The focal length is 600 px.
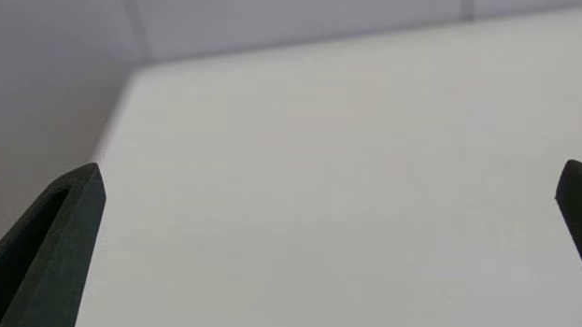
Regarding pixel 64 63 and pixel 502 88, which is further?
pixel 64 63

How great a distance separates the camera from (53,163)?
33.51 inches

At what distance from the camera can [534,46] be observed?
66.3cm

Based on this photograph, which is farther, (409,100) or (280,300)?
(409,100)

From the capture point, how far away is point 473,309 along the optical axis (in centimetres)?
39.6

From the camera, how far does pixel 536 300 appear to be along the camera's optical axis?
1.299 feet

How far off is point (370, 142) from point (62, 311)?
1.592 feet

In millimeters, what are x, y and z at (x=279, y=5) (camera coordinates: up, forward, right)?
(184, 720, -13)

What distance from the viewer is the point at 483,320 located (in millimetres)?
388

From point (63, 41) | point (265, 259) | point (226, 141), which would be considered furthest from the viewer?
point (63, 41)

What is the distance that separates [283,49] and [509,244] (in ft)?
1.315

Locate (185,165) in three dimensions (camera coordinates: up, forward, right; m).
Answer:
(-0.003, 0.575, -0.100)

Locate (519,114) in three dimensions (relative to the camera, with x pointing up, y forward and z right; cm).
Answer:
(4.5, 56.7, 21.5)

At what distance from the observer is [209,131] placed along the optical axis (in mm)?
618

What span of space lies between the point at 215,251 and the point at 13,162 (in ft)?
1.657

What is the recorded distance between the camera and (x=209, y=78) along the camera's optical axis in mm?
708

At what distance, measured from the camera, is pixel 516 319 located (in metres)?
0.386

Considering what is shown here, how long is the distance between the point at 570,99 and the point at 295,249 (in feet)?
1.021

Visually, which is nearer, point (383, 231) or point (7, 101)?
point (383, 231)

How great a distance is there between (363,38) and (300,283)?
0.390 m

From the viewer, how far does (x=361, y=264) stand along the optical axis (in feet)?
1.455

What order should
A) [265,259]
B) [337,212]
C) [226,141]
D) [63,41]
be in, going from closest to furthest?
1. [265,259]
2. [337,212]
3. [226,141]
4. [63,41]

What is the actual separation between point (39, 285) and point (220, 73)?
25.33 inches
